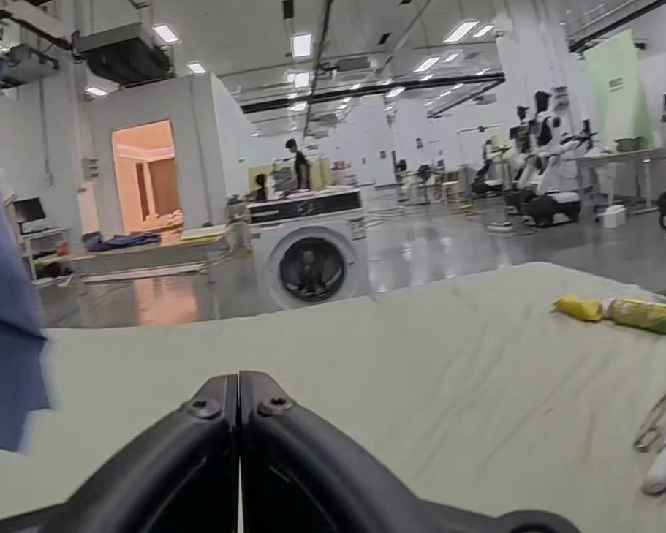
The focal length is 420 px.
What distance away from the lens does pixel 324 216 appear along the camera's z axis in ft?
6.858

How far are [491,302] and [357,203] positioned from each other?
1.213 metres

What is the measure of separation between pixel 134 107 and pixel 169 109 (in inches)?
26.54

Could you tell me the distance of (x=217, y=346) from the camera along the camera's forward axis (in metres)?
0.954

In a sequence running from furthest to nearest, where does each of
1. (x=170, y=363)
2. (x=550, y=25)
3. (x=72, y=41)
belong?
(x=550, y=25) > (x=72, y=41) > (x=170, y=363)

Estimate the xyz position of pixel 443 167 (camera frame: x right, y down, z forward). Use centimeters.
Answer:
(228.9, -193.2, 817.5)

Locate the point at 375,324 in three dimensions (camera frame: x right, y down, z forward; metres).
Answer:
(0.101, 0.138, 0.980)

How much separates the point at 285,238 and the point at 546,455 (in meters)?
1.757

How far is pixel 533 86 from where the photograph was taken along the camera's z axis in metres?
6.205

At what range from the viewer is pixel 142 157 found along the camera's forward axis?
6815 mm

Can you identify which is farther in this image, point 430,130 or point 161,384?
point 430,130

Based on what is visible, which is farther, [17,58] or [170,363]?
[17,58]

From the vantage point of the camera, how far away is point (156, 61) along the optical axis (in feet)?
18.208

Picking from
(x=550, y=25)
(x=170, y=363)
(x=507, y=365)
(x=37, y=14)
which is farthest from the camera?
(x=550, y=25)

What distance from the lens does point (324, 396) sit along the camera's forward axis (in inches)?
27.01

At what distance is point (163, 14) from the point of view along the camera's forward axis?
7357 millimetres

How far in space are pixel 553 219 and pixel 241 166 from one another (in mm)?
5473

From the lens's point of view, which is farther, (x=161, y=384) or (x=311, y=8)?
(x=311, y=8)

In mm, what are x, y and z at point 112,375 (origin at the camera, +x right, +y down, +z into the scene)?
(-462, 254, 802)

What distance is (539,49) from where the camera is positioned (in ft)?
19.990

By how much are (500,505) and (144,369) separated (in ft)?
2.408

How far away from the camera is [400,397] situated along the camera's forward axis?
25.84 inches

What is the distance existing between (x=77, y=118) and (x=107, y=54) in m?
1.450
